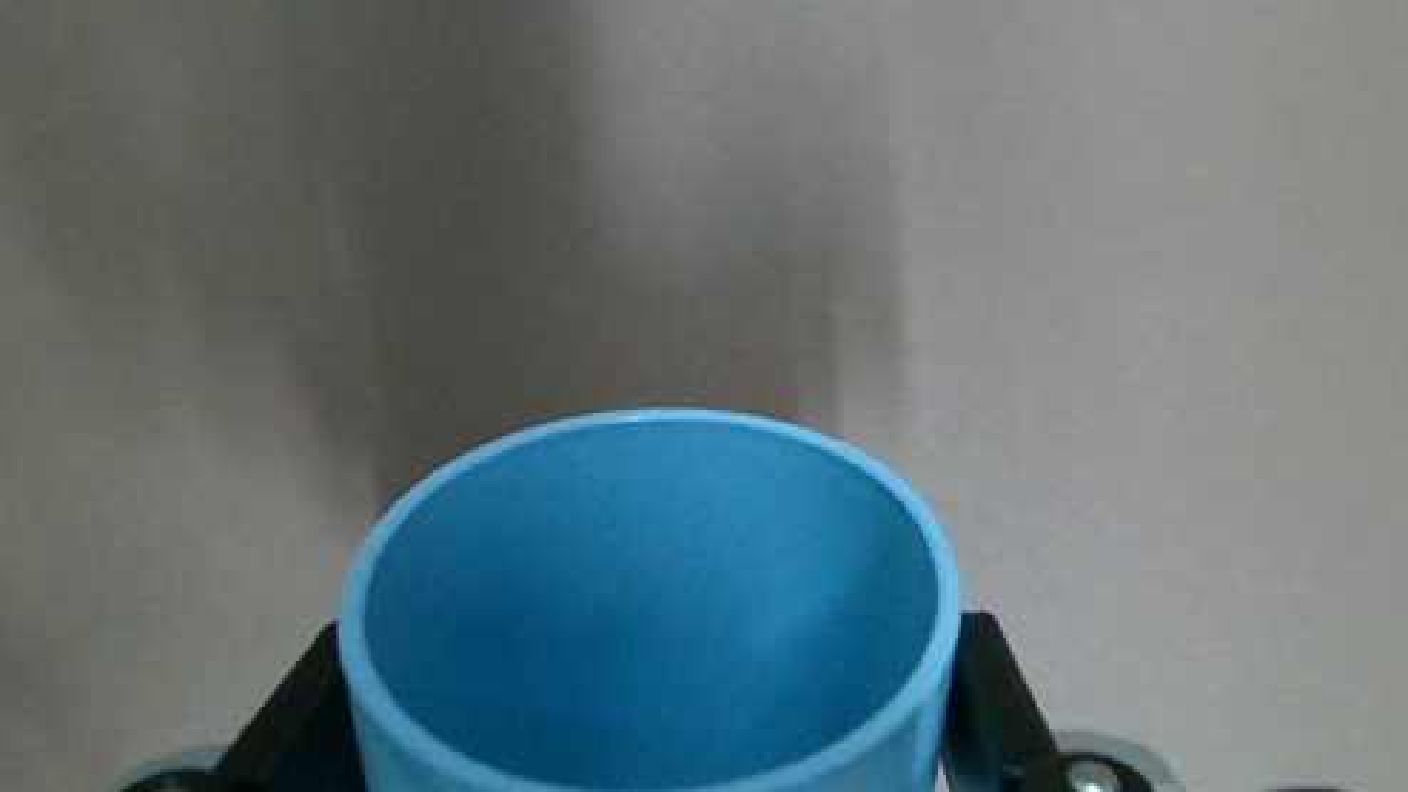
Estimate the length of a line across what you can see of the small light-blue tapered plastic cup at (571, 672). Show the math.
Physical span ~ 6.9 cm
Endpoints: (346, 672), (947, 672)
Span in pixels = 947 - 346 = 601 px
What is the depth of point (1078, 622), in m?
0.199
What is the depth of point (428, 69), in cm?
18.3
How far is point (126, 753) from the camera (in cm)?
18.5
